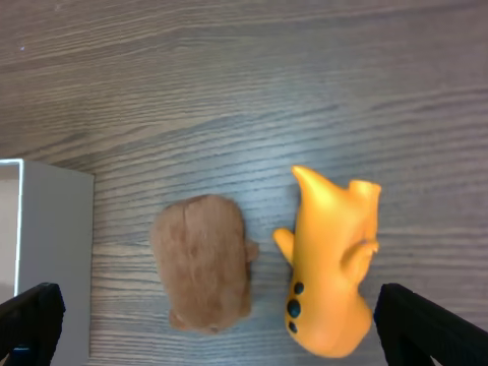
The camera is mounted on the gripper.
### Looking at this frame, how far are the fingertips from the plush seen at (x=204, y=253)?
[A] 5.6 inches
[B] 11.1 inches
[A] 5.6 inches

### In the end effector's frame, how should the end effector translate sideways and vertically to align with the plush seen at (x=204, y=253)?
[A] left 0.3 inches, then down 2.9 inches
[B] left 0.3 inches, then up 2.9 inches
[A] left 0.3 inches, then down 2.9 inches

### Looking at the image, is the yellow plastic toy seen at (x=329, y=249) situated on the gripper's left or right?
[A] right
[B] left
[A] right

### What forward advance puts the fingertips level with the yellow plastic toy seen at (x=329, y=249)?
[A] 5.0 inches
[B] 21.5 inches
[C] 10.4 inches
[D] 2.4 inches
[A] 5.0 inches

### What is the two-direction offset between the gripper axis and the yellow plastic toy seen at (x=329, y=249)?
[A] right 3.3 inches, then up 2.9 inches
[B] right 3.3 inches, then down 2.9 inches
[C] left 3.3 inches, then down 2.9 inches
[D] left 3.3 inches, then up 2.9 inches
[B] right 3.3 inches, then down 2.9 inches

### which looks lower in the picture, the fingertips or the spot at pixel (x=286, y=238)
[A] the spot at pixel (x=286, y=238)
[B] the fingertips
[B] the fingertips

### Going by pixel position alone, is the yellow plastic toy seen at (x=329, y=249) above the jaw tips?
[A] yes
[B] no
[A] yes

